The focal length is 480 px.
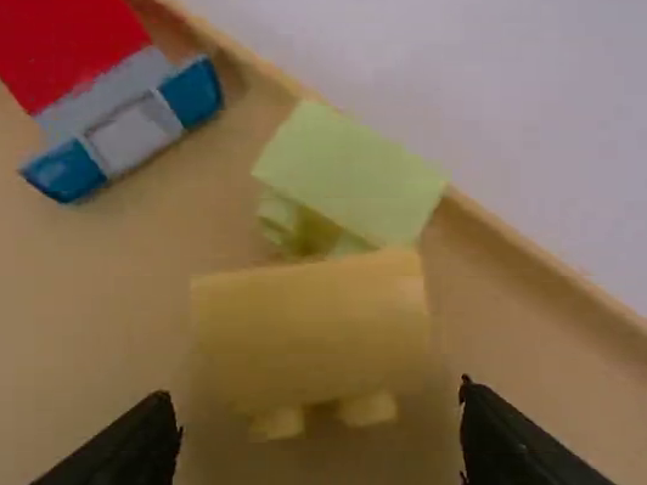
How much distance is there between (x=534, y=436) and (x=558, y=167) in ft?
0.260

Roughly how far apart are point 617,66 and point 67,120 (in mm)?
145

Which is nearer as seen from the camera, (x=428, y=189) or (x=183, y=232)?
(x=428, y=189)

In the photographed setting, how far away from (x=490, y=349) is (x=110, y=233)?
0.309 ft

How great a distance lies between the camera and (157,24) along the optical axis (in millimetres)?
128

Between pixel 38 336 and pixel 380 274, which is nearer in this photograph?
pixel 380 274

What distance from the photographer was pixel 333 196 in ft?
0.279

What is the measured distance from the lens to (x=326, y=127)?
3.51 inches

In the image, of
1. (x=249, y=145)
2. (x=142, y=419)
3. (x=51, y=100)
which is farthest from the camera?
(x=249, y=145)

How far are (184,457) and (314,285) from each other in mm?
53

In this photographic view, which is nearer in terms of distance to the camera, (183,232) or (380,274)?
(380,274)

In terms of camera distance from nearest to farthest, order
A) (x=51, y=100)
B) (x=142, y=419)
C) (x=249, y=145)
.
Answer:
(x=142, y=419) → (x=51, y=100) → (x=249, y=145)

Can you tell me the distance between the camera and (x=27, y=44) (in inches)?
3.90

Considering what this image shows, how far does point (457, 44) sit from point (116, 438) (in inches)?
5.08

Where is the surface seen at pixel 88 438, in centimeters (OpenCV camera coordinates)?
(-5.1, 4.3, 10.2)

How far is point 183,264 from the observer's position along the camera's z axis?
0.370ft

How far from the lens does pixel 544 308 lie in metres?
0.111

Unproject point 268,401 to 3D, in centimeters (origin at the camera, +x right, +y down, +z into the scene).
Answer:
(-0.9, 2.7, 8.0)

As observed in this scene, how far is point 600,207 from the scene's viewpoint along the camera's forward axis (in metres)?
0.123

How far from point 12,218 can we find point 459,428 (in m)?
0.117

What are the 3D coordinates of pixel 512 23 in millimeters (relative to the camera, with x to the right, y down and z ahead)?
(55, -64, 139)

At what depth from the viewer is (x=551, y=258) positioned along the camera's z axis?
0.107 metres

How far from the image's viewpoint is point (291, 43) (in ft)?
0.444
